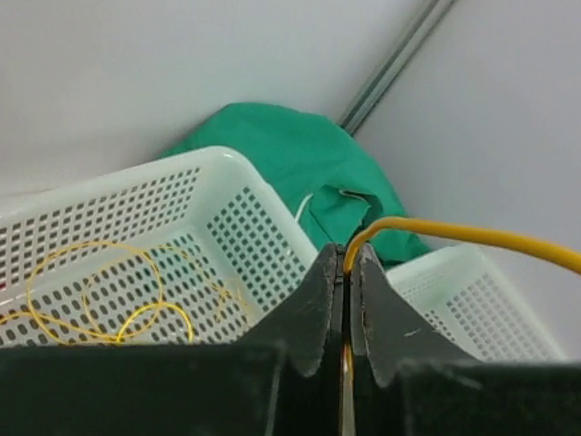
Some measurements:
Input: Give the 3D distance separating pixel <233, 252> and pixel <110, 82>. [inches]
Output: 8.7 inches
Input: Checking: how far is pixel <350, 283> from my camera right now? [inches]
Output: That's 4.4 inches.
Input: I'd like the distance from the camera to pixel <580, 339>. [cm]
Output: Its depth is about 65.3 centimeters.
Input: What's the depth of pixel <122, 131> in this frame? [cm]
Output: Depth: 61.5 centimeters.
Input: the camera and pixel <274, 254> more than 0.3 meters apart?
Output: Yes.
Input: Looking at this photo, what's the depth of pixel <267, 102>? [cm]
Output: It's roughly 71.0 centimeters from the lens.
